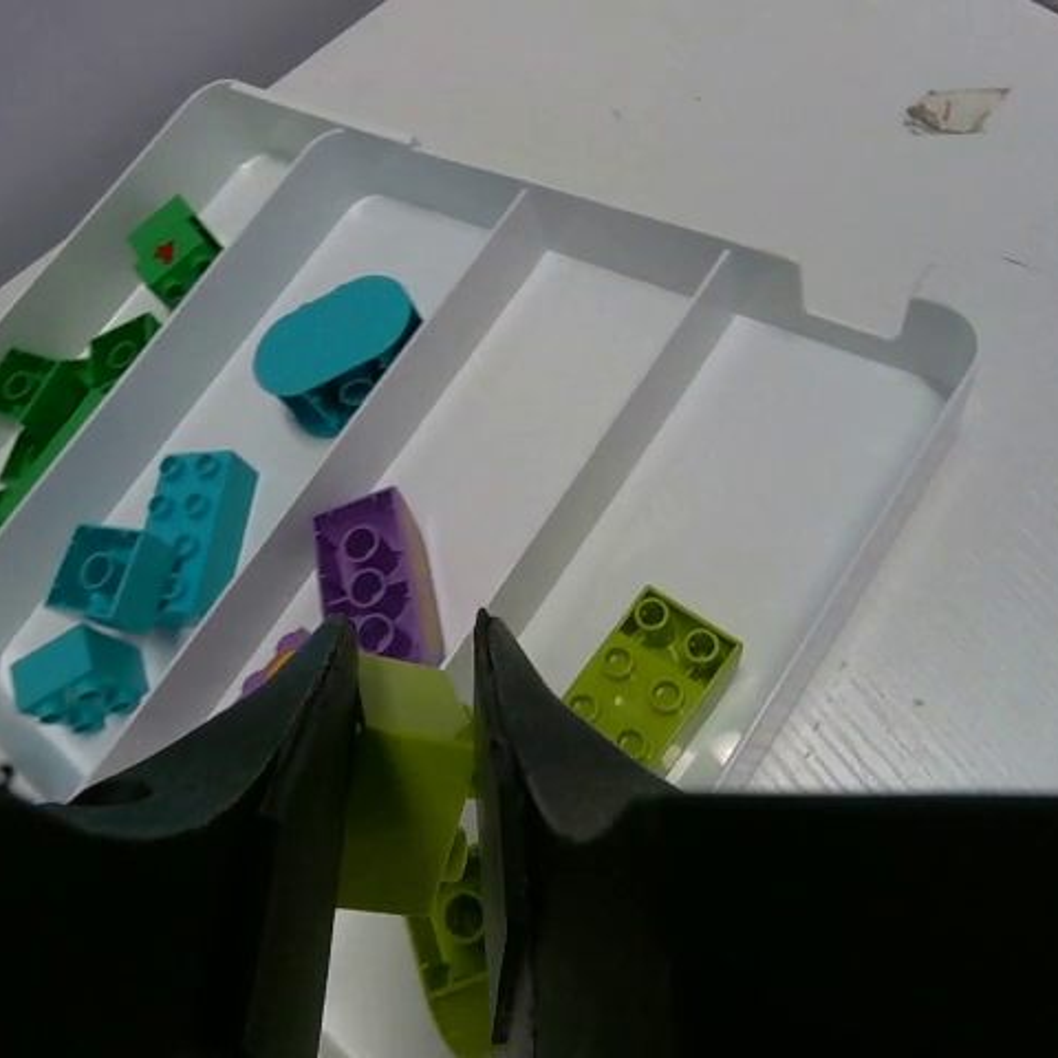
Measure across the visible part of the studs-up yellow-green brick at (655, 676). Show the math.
True span: about 3.3 cm
Edge pixels: (606, 638), (706, 715)
Span in the image = sqrt((706 - 606)^2 + (715 - 638)^2) = 126 px
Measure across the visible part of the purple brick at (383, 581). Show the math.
True span: about 3.6 cm
Edge pixels: (320, 593), (428, 573)
Span in the image = sqrt((428 - 320)^2 + (593 - 573)^2) = 110 px
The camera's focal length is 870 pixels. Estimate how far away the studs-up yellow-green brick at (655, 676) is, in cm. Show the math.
Depth = focal length * true span / span in the image = 870 * 3.3 / 126 = 22.8 cm
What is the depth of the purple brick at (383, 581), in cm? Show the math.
Depth = focal length * true span / span in the image = 870 * 3.6 / 110 = 28.5 cm
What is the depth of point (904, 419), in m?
0.257
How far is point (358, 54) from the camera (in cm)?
43.5
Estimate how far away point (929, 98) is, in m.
0.303
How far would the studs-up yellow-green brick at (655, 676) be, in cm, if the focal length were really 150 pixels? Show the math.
Depth = focal length * true span / span in the image = 150 * 3.3 / 126 = 3.9 cm
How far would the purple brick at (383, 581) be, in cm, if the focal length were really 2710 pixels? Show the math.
Depth = focal length * true span / span in the image = 2710 * 3.6 / 110 = 88.7 cm
